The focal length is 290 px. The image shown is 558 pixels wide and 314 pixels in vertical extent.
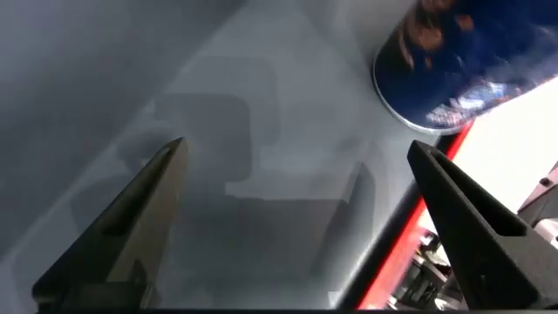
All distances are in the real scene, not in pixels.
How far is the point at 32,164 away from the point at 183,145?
3.39 inches

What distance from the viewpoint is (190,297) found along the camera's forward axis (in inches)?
5.22

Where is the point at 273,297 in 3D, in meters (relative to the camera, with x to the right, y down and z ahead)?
(-0.002, 0.063, 0.133)

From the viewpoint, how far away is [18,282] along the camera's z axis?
0.132m

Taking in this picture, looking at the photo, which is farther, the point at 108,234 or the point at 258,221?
the point at 258,221

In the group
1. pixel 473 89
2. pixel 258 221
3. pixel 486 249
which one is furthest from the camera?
pixel 258 221

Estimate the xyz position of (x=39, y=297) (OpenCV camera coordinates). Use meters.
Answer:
(-0.052, 0.030, 0.063)

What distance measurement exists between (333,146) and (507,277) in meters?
0.093

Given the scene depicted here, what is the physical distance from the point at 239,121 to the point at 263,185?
37 mm

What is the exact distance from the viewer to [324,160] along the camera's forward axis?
0.492 ft

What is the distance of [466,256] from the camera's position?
0.286 feet

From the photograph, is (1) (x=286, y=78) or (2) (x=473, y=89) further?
(1) (x=286, y=78)

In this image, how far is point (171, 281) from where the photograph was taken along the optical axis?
13.4 cm

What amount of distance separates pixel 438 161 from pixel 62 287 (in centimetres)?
12.5

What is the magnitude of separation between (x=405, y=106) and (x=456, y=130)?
0.107 feet

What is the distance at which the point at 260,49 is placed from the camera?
165mm

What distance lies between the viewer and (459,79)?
11.4 centimetres

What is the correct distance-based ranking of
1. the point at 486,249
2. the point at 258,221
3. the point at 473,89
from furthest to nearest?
1. the point at 258,221
2. the point at 473,89
3. the point at 486,249

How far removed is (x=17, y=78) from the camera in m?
0.156

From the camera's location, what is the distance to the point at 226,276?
0.444ft

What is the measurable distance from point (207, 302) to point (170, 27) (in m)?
0.150

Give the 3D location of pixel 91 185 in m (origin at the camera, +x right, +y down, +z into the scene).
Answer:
(-0.093, 0.012, 0.143)

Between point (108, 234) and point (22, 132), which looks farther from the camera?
point (22, 132)
